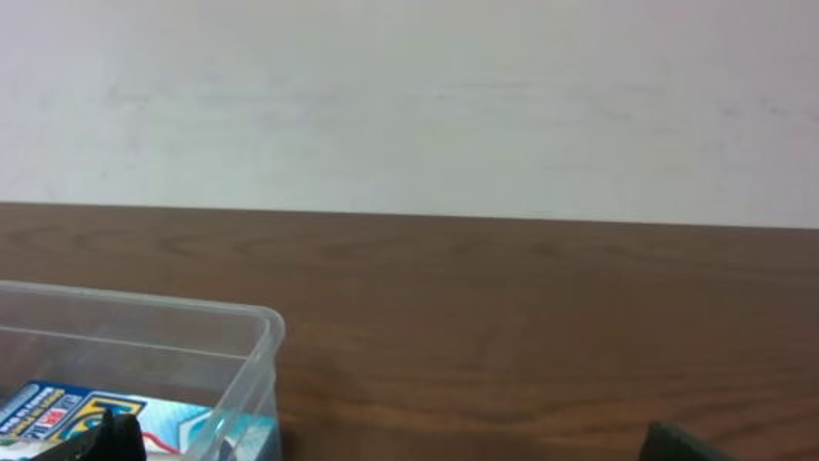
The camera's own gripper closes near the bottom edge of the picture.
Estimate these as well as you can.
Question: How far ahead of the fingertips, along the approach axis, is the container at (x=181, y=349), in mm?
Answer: About 181 millimetres.

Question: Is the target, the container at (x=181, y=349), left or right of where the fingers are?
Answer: Left.

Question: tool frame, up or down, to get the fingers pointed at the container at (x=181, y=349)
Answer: Down.

